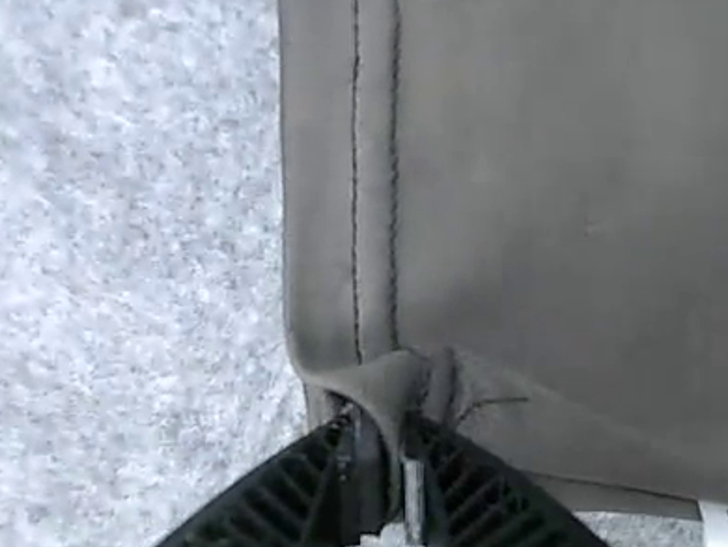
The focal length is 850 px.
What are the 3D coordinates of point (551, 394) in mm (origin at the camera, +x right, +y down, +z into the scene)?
(34, 22, 151)

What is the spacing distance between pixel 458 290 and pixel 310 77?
1.75 inches

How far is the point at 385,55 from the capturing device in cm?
14.5

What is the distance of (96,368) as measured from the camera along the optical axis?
6.59 inches

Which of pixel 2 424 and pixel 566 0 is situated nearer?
pixel 566 0

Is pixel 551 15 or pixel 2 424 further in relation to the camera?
pixel 2 424

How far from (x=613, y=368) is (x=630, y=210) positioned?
0.028m

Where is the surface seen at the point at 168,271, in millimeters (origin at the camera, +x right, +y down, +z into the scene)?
(-36, 0, 162)

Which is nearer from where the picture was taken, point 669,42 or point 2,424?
point 669,42

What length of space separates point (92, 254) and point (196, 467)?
46 millimetres

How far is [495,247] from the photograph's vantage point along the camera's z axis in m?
0.148

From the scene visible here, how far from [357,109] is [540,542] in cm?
8.1

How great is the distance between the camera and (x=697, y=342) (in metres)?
0.148

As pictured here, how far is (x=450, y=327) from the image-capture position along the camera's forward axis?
0.150 metres

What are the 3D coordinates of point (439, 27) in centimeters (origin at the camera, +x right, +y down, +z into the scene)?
(1.3, -4.2, 14.5)

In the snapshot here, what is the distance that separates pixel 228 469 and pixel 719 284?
0.327ft

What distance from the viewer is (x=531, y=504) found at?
10.2cm

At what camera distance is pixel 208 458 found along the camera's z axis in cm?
17.0

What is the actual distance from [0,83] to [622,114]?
109mm

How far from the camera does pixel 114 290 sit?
16.3 centimetres

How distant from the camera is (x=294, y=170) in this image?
14.9 cm
